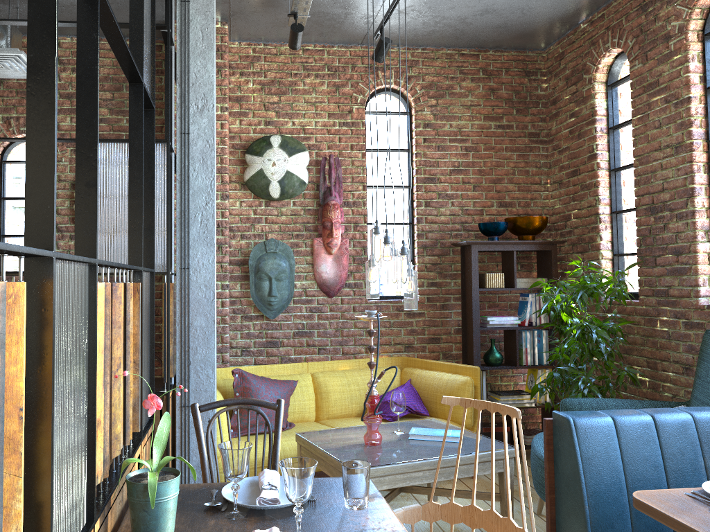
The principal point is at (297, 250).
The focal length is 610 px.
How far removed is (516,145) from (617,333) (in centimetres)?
192

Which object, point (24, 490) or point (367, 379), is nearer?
point (24, 490)

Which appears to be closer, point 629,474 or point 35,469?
point 35,469

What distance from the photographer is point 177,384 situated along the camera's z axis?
3257 mm

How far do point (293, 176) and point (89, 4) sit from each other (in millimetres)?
3381

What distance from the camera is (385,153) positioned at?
5.14 metres

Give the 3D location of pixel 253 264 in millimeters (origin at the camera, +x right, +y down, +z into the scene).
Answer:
(-340, 115, 4772)

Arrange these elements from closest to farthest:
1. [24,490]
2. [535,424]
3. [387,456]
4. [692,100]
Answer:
[24,490] < [387,456] < [692,100] < [535,424]

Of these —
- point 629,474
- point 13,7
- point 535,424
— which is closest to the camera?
point 629,474

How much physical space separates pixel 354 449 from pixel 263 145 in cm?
253

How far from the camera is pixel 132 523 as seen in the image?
4.98ft

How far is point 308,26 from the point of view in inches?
184

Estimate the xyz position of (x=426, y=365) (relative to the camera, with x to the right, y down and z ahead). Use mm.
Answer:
(995, 886, 4698)

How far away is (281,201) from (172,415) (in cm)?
213

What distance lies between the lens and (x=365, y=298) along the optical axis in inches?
194

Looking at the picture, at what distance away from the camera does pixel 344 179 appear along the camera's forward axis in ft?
16.3

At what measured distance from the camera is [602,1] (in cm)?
431

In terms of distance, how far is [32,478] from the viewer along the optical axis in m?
1.05

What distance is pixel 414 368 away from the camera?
15.5ft

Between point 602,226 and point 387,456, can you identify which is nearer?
point 387,456

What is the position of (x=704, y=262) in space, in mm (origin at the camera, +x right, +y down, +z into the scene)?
(2341, 73, 3514)

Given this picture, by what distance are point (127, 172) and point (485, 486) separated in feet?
9.98

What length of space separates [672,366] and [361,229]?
2325 millimetres
